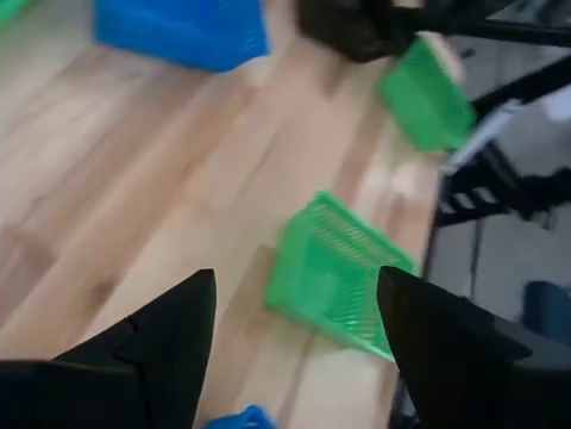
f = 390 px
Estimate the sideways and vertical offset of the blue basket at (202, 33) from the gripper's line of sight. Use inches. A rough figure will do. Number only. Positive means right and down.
[-2, -4]
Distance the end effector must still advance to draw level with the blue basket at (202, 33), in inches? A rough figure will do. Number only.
10
